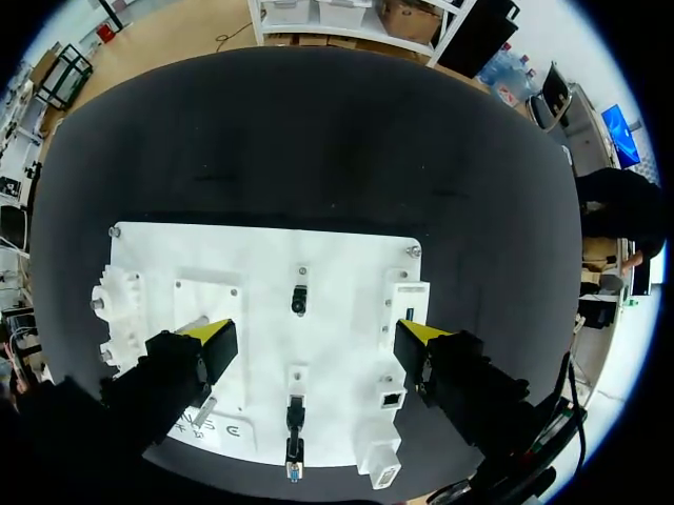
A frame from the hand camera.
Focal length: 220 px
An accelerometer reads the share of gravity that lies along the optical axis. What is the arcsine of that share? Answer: 83 deg.
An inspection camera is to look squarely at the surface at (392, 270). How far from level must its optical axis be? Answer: 80 deg.
